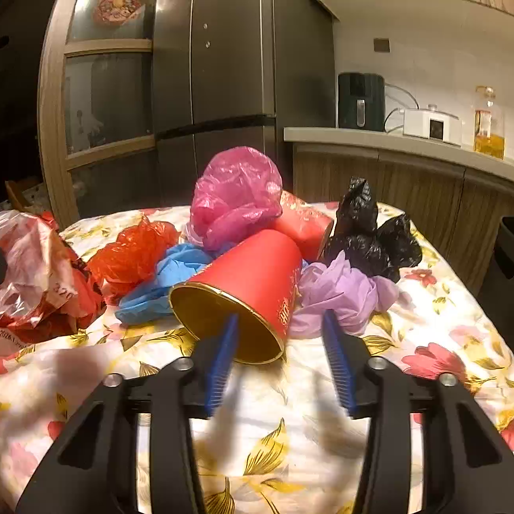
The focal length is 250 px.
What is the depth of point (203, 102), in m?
0.783
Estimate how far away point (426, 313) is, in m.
0.197
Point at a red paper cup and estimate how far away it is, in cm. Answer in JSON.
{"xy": [249, 272], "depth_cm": 14.4}
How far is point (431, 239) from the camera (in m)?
0.706
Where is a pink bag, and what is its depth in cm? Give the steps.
Location: (237, 194)
Edges: (189, 220), (278, 170)
Apparent size = sqrt((278 - 189)^2 + (220 - 170)^2) = 102 px
Actual size: about 9.4 cm
Depth = focal length * actual size / apparent size = 250 * 9.4 / 102 = 23.0 cm
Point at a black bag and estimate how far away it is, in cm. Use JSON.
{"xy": [371, 237], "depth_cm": 20.3}
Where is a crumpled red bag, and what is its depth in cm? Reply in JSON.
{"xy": [134, 253], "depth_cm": 16.6}
